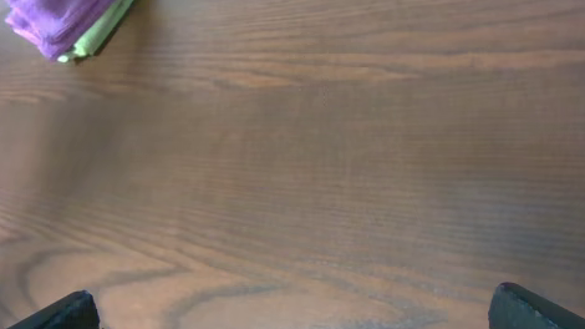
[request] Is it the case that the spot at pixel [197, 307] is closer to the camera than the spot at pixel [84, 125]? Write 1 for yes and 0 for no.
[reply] 1
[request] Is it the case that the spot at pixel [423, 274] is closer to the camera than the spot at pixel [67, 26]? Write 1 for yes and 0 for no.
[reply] 1
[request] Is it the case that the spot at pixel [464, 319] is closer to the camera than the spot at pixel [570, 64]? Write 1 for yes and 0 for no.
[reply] 1
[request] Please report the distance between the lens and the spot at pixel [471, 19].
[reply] 32.7 centimetres
